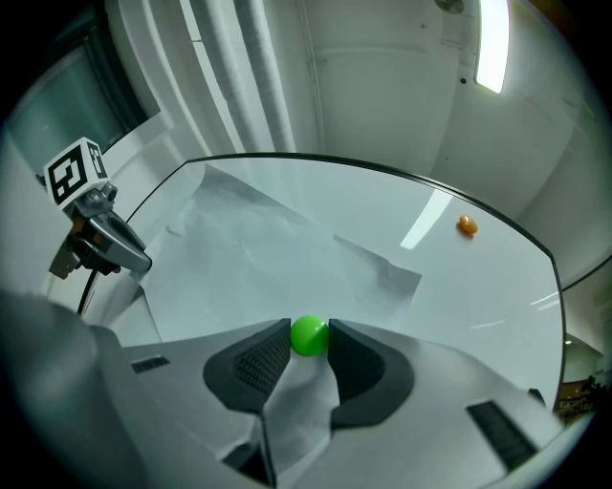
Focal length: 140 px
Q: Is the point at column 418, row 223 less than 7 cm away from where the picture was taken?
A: No
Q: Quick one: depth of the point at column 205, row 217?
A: The camera sees the point at column 205, row 217 at a depth of 20.8 cm.
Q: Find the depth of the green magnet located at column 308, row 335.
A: The estimated depth of the green magnet located at column 308, row 335 from the camera is 10.0 cm.
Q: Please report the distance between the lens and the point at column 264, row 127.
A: The point at column 264, row 127 sits 56.0 cm from the camera.
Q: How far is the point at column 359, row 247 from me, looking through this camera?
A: The point at column 359, row 247 lies at roughly 14.1 cm from the camera.
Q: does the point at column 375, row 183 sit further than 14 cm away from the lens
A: Yes
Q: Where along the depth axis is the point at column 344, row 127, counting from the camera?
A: The distance from the camera to the point at column 344, row 127 comes out to 131.6 cm.
